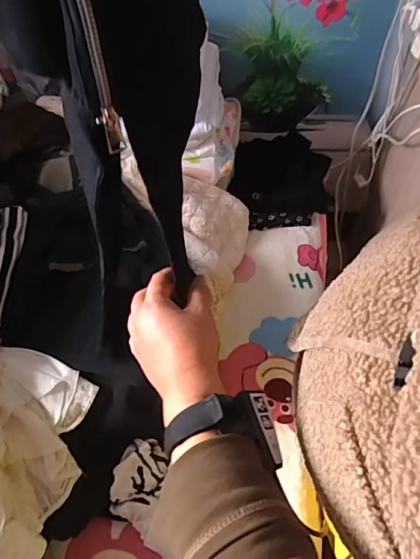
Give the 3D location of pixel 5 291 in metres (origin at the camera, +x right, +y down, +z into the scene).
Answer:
(-0.365, 0.021, 0.775)

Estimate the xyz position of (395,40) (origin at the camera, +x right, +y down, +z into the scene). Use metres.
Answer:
(0.422, -0.545, 0.990)

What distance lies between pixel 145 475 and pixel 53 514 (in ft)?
0.496

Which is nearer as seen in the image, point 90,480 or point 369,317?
point 369,317

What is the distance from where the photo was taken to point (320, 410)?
307mm

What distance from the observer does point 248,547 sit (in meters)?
0.258

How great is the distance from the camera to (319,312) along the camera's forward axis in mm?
343

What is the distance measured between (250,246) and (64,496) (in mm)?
654

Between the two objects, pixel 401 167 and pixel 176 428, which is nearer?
pixel 176 428

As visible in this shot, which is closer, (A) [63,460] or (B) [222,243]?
(A) [63,460]

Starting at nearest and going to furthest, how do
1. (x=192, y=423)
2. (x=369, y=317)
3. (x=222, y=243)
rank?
(x=369, y=317)
(x=192, y=423)
(x=222, y=243)

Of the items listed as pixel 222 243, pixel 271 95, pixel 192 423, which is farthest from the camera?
pixel 271 95

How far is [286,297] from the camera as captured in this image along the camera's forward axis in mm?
990

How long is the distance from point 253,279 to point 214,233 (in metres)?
0.139

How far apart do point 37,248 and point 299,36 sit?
777 mm

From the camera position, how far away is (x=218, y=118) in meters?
1.003

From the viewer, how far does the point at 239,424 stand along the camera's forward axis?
33.6 centimetres

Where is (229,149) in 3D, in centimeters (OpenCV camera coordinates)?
(4.7, -31.1, 103.9)

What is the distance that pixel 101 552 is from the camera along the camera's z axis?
73.9 cm

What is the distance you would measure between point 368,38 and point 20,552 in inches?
48.49

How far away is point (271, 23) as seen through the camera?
3.323 ft

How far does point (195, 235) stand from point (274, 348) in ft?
1.001

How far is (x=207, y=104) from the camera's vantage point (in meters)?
0.972
